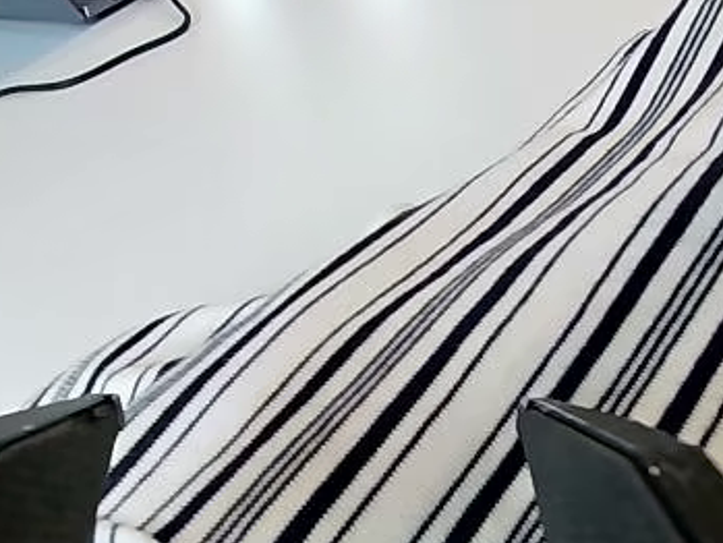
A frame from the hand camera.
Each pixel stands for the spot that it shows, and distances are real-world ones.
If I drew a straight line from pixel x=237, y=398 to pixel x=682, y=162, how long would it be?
distance from pixel x=237, y=398 to pixel x=682, y=162 is roughly 14.2 centimeters
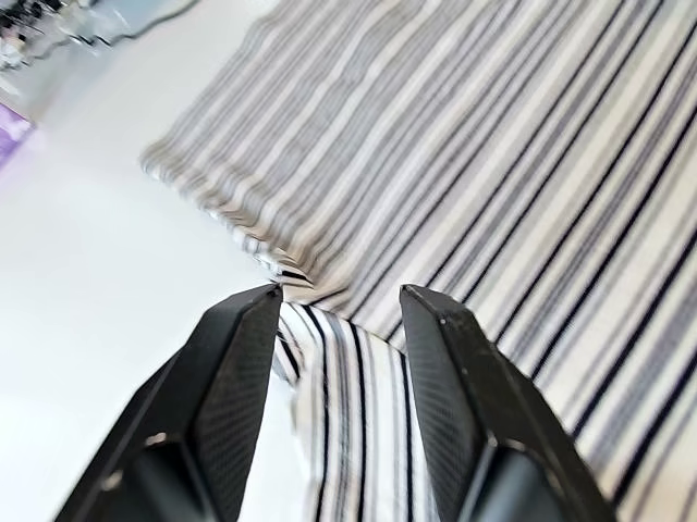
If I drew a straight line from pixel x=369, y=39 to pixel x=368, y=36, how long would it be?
distance from pixel x=369, y=39 to pixel x=368, y=36 is roughly 0.5 centimeters
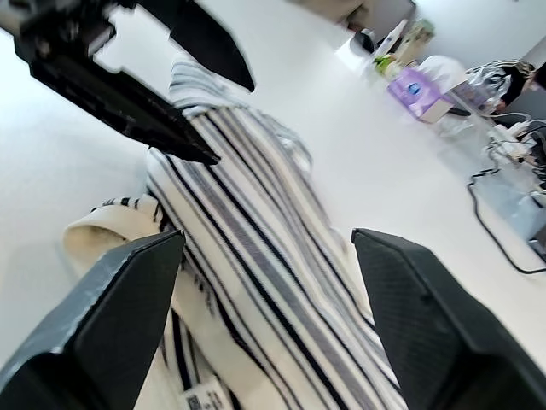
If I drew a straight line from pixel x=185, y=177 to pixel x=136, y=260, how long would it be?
distance from pixel x=185, y=177 to pixel x=136, y=260 is roughly 9.1 centimeters
